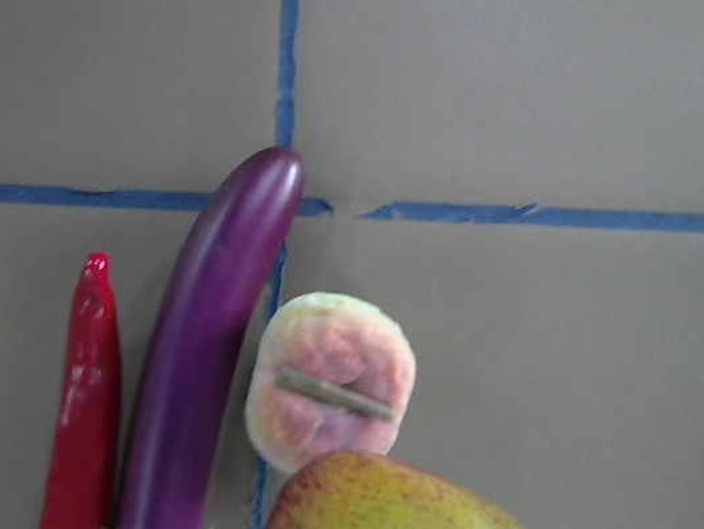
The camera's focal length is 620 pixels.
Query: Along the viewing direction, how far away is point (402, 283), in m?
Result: Roughly 0.325 m from the viewpoint.
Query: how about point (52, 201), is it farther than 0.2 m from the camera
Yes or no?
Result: Yes
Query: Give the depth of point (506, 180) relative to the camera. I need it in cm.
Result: Somewhere near 33.4 cm.
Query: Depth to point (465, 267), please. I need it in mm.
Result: Depth: 327 mm.
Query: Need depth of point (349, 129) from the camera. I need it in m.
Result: About 0.332 m from the camera.
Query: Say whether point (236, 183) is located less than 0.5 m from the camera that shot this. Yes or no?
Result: Yes
